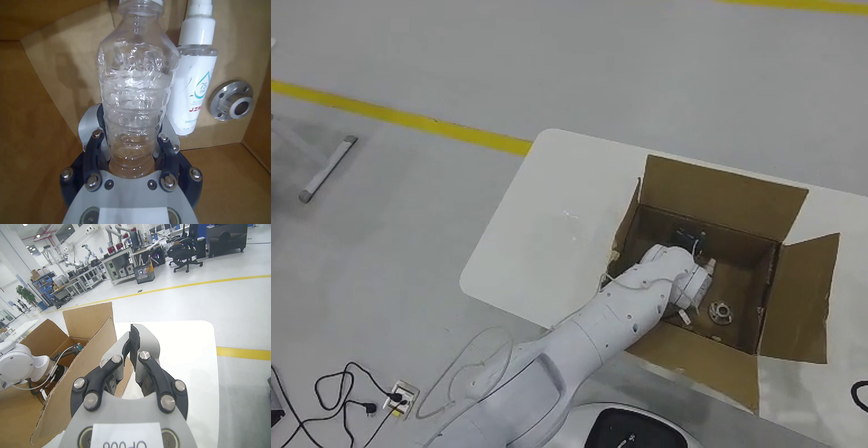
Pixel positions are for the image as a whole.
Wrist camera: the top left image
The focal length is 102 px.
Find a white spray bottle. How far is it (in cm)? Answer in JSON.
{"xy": [196, 85], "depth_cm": 10.0}
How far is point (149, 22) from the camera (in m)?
0.067
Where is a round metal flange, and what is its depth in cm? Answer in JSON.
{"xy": [232, 103], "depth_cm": 11.8}
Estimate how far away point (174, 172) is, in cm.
6.6
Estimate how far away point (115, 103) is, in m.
0.080
